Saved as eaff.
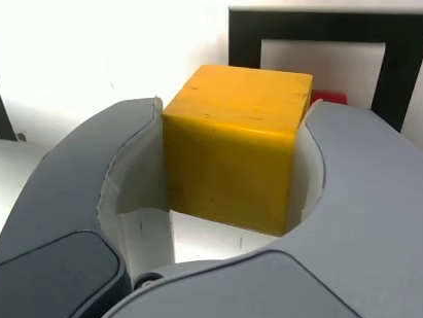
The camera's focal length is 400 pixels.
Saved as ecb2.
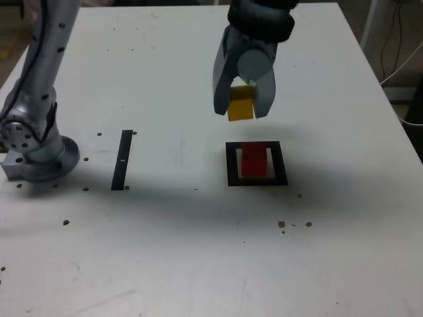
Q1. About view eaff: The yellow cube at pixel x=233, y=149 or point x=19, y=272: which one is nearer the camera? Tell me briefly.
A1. Point x=19, y=272.

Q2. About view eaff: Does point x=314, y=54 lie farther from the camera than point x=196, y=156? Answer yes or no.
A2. yes

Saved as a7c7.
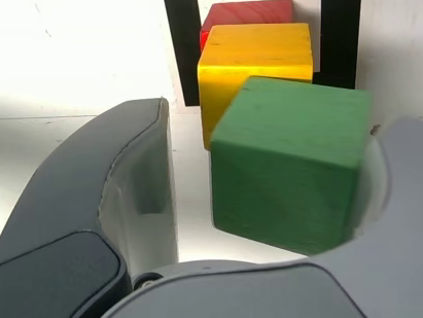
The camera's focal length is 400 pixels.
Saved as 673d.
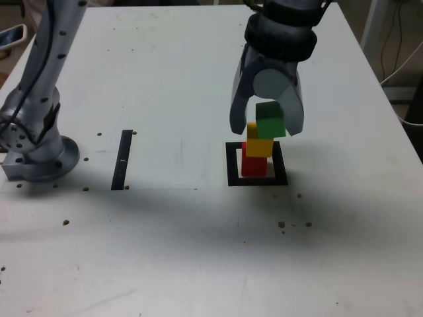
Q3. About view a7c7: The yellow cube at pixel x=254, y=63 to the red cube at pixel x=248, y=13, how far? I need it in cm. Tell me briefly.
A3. Estimated: 7.0cm.

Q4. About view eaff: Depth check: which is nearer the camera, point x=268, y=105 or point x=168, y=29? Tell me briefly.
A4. That's point x=268, y=105.

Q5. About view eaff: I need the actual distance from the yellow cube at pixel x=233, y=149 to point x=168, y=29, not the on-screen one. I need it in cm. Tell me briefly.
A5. Close to 13.6cm.

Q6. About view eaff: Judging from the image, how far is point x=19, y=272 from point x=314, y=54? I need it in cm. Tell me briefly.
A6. About 19.1cm, straight-line.

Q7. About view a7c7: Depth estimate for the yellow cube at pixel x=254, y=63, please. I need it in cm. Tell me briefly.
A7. Around 14.2cm.

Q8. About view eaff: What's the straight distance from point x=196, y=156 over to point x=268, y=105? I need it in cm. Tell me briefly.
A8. The distance is about 2.6cm.

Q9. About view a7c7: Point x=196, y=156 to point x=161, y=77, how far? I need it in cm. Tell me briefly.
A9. roughly 6.2cm

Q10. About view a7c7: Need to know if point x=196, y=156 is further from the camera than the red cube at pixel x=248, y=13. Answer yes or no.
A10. yes

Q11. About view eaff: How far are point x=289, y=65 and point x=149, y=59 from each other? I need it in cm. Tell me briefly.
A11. It's about 8.2cm.

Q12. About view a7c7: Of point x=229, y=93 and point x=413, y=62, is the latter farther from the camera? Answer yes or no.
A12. yes

